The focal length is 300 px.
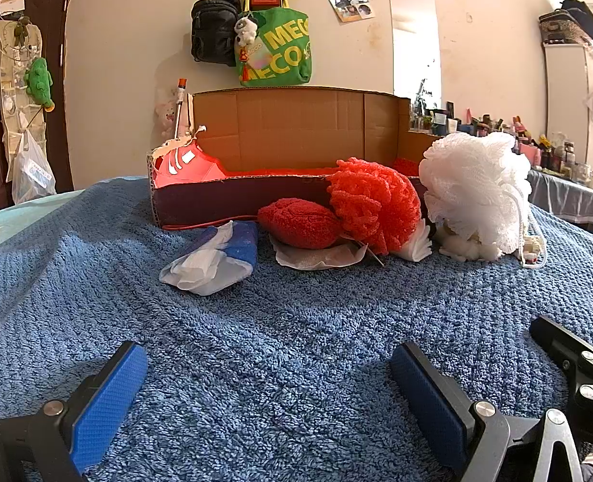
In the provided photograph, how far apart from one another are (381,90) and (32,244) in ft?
4.97

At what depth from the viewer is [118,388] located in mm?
71

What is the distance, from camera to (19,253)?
0.568 ft

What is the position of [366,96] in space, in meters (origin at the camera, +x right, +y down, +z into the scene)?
(0.121, -0.243, 0.448)

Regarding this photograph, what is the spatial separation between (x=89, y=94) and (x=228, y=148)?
131.2 cm

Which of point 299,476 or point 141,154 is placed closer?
point 299,476

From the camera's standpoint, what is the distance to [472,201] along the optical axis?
6.49 inches

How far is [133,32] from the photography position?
103.2 centimetres

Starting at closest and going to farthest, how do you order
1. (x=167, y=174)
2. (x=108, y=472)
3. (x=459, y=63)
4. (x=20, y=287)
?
(x=108, y=472)
(x=20, y=287)
(x=167, y=174)
(x=459, y=63)

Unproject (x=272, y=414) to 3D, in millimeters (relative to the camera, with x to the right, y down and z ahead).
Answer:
(-6, 54, 81)

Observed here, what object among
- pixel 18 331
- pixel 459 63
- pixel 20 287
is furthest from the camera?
pixel 459 63

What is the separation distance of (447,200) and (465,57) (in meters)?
1.76

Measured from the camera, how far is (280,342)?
4.45 inches

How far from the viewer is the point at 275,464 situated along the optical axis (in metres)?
0.06

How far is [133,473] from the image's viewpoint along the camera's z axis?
0.176 ft

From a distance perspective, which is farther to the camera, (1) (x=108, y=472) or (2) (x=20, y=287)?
(2) (x=20, y=287)

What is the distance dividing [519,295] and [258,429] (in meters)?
0.17

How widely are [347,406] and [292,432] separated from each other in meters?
0.02

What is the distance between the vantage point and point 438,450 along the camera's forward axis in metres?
0.06

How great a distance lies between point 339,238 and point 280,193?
2.80 inches

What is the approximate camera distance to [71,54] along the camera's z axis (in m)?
0.99

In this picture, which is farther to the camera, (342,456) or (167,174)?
(167,174)

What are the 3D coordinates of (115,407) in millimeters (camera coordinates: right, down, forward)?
(-54, 50, 67)
